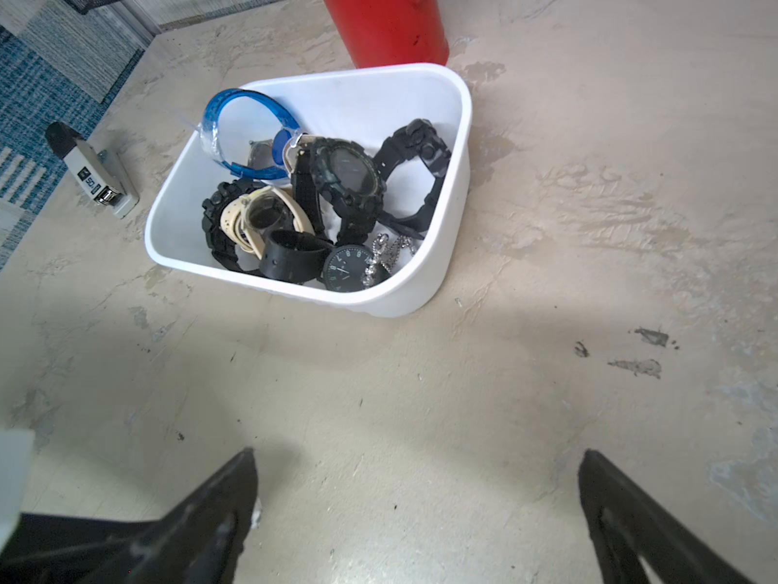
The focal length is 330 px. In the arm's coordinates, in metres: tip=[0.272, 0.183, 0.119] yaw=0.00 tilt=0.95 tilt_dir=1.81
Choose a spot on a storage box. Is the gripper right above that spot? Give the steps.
Storage box: pixel (353, 106)
Going straight down, the gripper lands at: (478, 469)
Error right in the picture ≈ -0.076 m
Error up in the picture ≈ 0.247 m
Picture right, in the arm's axes = (cos(yaw), sin(yaw)) = (cos(0.00), sin(0.00)) = (1.000, 0.000)
Picture up, in the arm's axes = (-sin(yaw), cos(yaw)) = (0.000, 1.000)
Move = error right * picture right + error up * picture up = -0.076 * (1.000, 0.000) + 0.247 * (0.000, 1.000) = (-0.076, 0.247) m
New position = tip + move = (0.272, 0.183) + (-0.076, 0.247) = (0.196, 0.430) m
Distance to move = sqrt((-0.076)^2 + 0.247^2) = 0.258 m
Lined up (within 0.02 m)? 0.258 >= 0.02, so no
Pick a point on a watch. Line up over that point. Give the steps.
Watch: pixel (347, 181)
Going straight down, the gripper lands at: (478, 469)
Error right in the picture ≈ -0.066 m
Error up in the picture ≈ 0.161 m
Picture right, in the arm's axes = (cos(yaw), sin(yaw)) = (cos(0.00), sin(0.00)) = (1.000, 0.000)
Picture up, in the arm's axes = (-sin(yaw), cos(yaw)) = (0.000, 1.000)
Move = error right * picture right + error up * picture up = -0.066 * (1.000, 0.000) + 0.161 * (0.000, 1.000) = (-0.066, 0.161) m
New position = tip + move = (0.272, 0.183) + (-0.066, 0.161) = (0.206, 0.344) m
Distance to move = sqrt((-0.066)^2 + 0.161^2) = 0.174 m
Lined up already (within 0.02 m)? 0.174 >= 0.02, so no
